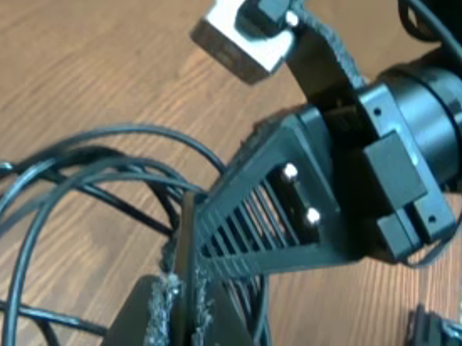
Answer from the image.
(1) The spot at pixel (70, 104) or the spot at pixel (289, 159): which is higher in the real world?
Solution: the spot at pixel (289, 159)
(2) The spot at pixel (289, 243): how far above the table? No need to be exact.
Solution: 27 centimeters
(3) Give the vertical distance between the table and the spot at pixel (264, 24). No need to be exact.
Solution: 33 centimeters
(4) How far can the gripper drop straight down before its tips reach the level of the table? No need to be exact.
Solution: 36 centimeters
